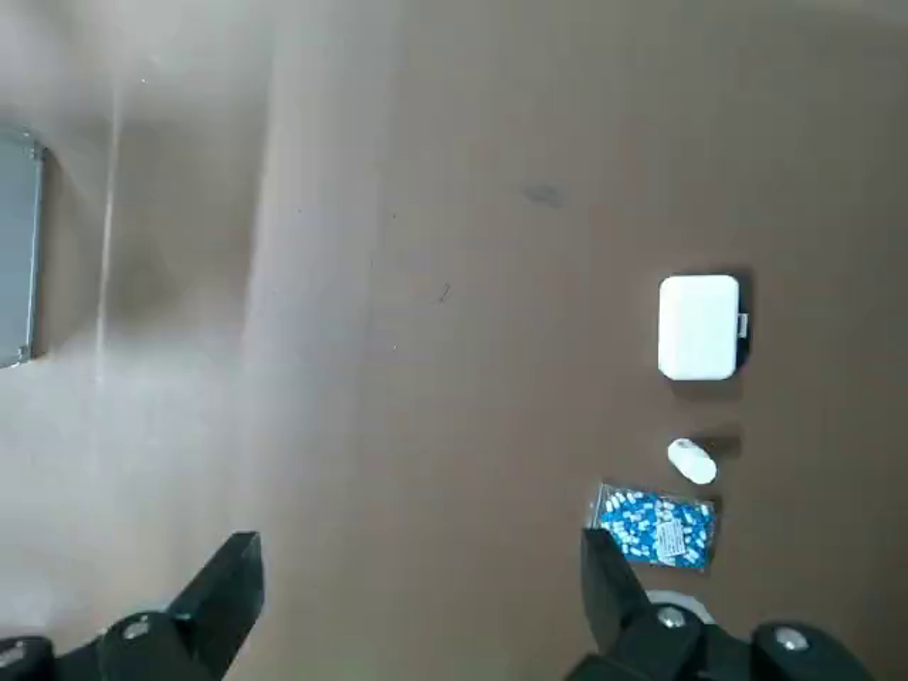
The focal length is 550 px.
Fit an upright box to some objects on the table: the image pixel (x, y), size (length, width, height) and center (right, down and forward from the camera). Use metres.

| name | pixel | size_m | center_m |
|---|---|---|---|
| white round object | [690, 458] | [0.032, 0.032, 0.056] | [0.252, 0.128, 0.585] |

